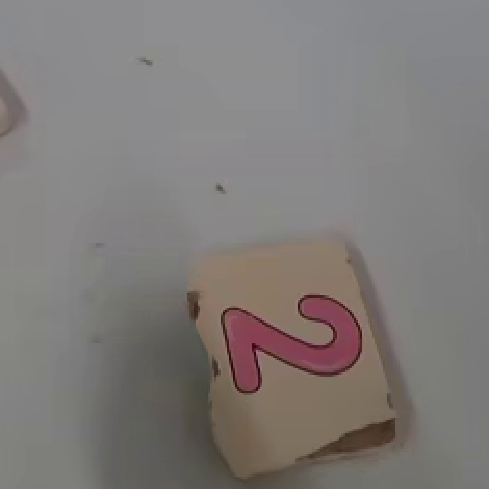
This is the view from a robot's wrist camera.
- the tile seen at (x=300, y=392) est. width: 0.026 m
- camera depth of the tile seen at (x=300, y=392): 0.123 m
